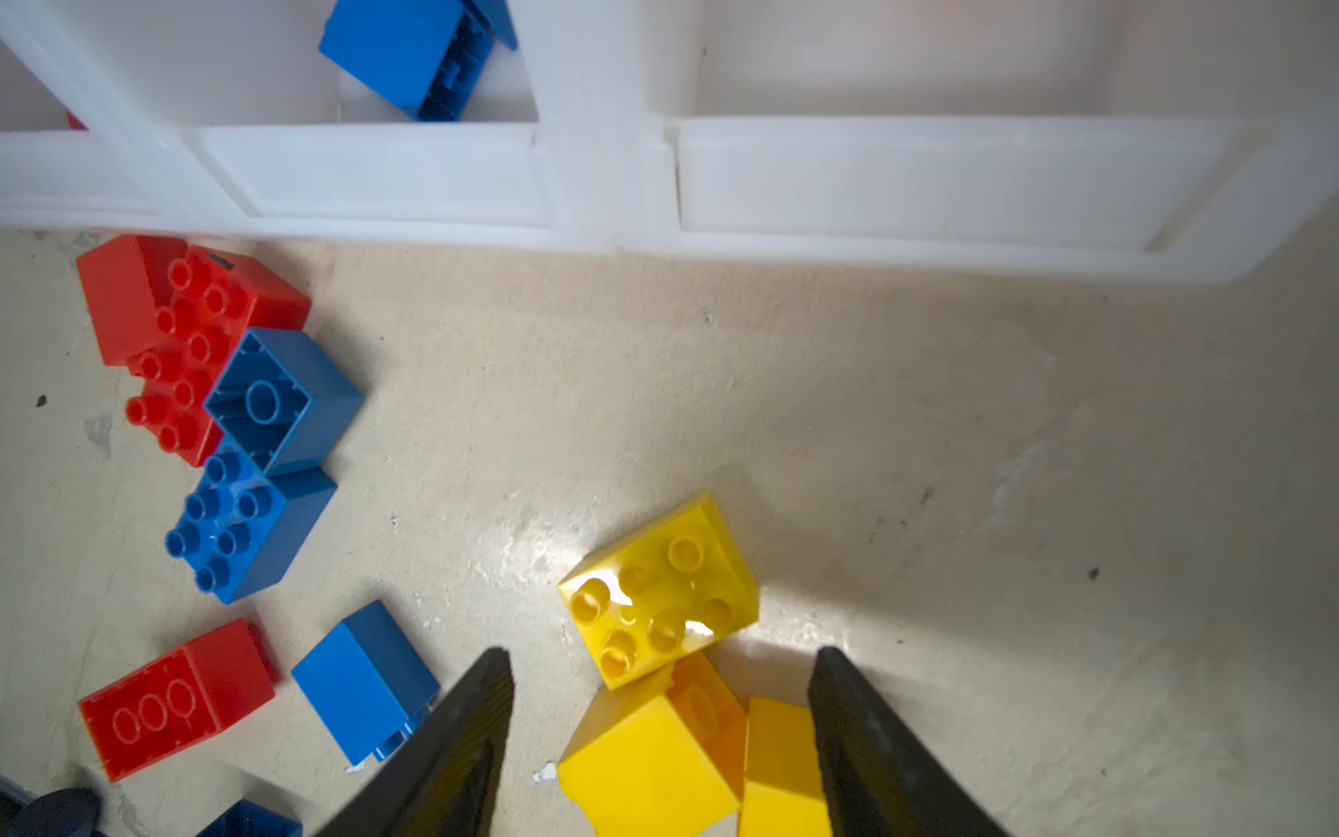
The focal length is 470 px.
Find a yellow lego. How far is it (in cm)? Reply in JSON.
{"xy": [657, 594], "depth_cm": 12.8}
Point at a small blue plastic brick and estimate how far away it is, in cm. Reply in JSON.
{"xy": [369, 687], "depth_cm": 15.7}
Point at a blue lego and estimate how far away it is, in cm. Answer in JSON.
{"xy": [244, 527], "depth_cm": 15.8}
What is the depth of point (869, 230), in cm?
9.5
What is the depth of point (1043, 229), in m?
0.09
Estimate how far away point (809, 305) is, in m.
0.13
